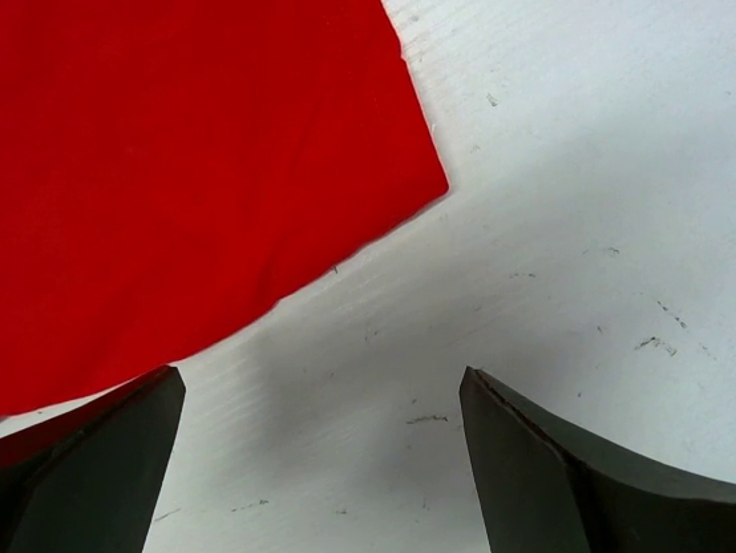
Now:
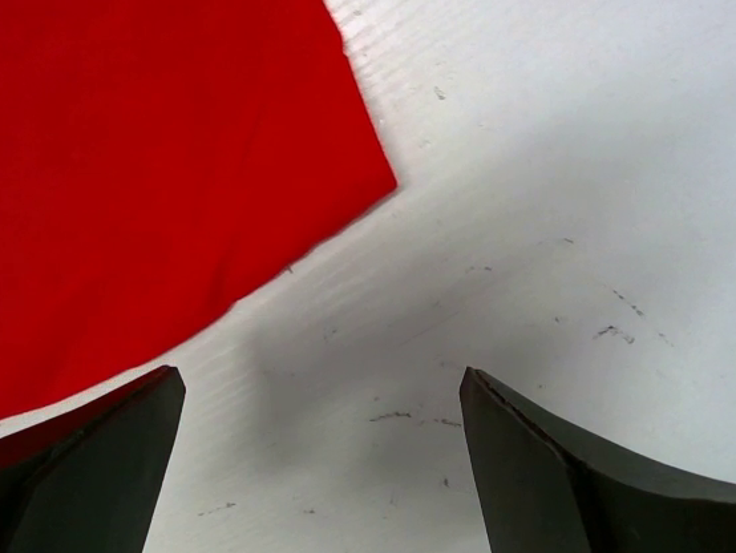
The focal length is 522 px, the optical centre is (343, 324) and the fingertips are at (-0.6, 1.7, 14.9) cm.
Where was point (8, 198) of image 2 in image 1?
[59, 193]
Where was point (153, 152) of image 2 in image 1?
[206, 150]
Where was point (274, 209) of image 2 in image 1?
[323, 209]
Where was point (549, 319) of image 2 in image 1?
[591, 328]
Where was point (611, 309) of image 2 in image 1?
[655, 319]
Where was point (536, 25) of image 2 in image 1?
[591, 35]
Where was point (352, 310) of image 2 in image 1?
[395, 312]
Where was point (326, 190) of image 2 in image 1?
[376, 191]
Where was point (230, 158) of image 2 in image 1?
[282, 159]
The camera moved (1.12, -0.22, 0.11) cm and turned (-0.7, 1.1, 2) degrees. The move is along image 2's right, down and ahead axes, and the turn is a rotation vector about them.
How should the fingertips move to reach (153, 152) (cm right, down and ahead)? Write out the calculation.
Match in image 1: (206, 150)
Lens distortion: small
With the camera's turn undone = (206, 150) rotated by (0.7, -1.1, -2) degrees = (188, 147)
Shift in x = 188 - 153 = 35 px
Pixels from centre = 188 - 343 = -155 px
Depth = (focal length * move right - pixels from centre * move ahead) / shift = (522 * 1.12 - (-155) * 0.11) / 35 = (584.64 - (-17.05)) / 35 = 601.69 / 35 = 17.2 cm
Right of the camera = (x - centre x) * depth / focal length = (153 - 343) * 17.2 / 522 = -6.3 cm
Down from the camera = (y - centre y) * depth / focal length = (152 - 324) * 17.2 / 522 = -5.7 cm
From the fingertips = (right, down, depth) - fingertips = (-6.3, -5.7, 17.2) - (-0.6, 1.7, 14.9) = (-5.7, -7.4, 2.3) cm
If I closed now, would that point be between the fingertips? no
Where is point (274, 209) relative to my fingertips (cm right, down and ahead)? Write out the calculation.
Match in image 1: (323, 209)
Lens distortion: small
With the camera's turn undone = (323, 209) rotated by (0.7, -1.1, -2) degrees = (309, 203)
Shift in x = 309 - 274 = 35 px
Pixels from centre = 309 - 343 = -34 px
Depth = (focal length * move right - pixels from centre * move ahead) / shift = (522 * 1.12 - (-34) * 0.11) / 35 = (584.64 - (-3.74)) / 35 = 588.38 / 35 = 16.8 cm
Right of the camera = (x - centre x) * depth / focal length = (274 - 343) * 16.8 / 522 = -2.2 cm
Down from the camera = (y - centre y) * depth / focal length = (209 - 324) * 16.8 / 522 = -3.7 cm
From the fingertips = (right, down, depth) - fingertips = (-2.2, -3.7, 16.8) - (-0.6, 1.7, 14.9) = (-1.6, -5.4, 1.9) cm
If I closed now, would that point be between the fingertips? no
